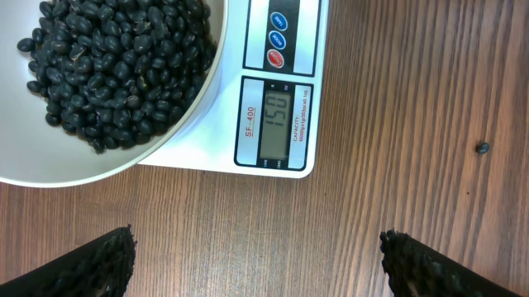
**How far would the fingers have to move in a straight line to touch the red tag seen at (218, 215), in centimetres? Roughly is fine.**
No red tag visible.

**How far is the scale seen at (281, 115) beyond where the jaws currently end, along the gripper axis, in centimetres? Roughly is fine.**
12 centimeters.

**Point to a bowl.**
(169, 135)

